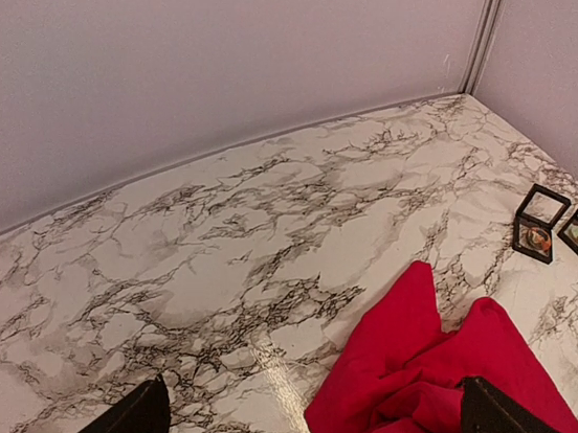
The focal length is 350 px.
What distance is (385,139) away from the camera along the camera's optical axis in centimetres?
61.1

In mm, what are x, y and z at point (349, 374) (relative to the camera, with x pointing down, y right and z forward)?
(143, 53, 293)

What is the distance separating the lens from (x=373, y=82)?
0.661 meters

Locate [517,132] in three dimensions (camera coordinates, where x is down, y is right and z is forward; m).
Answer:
(-0.192, 0.510, 0.663)

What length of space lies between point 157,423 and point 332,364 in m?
0.288

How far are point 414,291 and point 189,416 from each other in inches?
11.11

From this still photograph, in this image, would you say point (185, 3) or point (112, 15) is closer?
point (112, 15)

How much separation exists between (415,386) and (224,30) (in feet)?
1.653

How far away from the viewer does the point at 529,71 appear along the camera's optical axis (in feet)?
2.040

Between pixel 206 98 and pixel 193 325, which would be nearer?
pixel 193 325

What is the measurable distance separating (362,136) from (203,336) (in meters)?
0.435

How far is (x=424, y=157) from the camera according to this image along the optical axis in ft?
1.900

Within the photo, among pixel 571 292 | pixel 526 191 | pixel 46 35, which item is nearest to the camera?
pixel 46 35

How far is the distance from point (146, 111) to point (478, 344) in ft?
1.759

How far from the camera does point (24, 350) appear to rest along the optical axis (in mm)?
333

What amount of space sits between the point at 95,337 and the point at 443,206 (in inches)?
19.95

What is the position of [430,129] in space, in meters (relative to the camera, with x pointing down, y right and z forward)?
(-0.173, 0.277, 0.643)

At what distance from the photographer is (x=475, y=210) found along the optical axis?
0.497 metres

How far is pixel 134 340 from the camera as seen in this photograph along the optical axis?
0.357 meters

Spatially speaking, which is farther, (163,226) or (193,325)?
(163,226)

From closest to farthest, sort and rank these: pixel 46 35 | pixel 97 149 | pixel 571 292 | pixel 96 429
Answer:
pixel 96 429 → pixel 46 35 → pixel 571 292 → pixel 97 149

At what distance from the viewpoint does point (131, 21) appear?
1.284 ft

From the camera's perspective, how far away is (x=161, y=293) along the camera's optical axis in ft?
1.309
